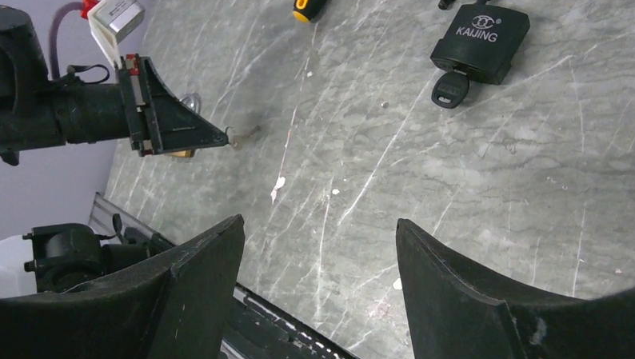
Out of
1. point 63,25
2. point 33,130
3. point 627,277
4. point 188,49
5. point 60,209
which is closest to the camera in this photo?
point 627,277

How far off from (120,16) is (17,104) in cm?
12.0

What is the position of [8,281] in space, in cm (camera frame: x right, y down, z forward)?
(-34.7, 11.4, 40.1)

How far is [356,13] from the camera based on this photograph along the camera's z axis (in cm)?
36.2

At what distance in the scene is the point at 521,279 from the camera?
0.23 meters

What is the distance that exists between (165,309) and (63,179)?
30.58 inches

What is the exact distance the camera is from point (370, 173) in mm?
318

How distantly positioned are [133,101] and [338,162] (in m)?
0.21

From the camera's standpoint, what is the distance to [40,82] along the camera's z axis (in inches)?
12.23

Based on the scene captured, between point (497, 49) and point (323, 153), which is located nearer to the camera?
point (497, 49)

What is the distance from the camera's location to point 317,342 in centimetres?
32.7

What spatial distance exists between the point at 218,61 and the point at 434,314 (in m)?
0.51

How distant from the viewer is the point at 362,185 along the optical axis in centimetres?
32.2

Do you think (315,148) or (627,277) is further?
(315,148)

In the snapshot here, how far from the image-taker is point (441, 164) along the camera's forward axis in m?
0.28

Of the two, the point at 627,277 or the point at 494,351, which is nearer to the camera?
the point at 494,351

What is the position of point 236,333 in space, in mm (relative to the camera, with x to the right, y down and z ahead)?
(-93, 177, 403)

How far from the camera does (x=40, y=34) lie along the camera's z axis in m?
0.64

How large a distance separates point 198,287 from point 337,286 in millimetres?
238

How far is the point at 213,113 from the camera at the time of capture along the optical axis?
50.7 cm

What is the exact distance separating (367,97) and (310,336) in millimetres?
236

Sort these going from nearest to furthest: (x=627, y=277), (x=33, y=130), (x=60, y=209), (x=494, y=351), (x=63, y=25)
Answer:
(x=494, y=351)
(x=627, y=277)
(x=33, y=130)
(x=63, y=25)
(x=60, y=209)

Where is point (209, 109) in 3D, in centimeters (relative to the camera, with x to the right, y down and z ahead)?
(-15.9, -10.2, 51.7)
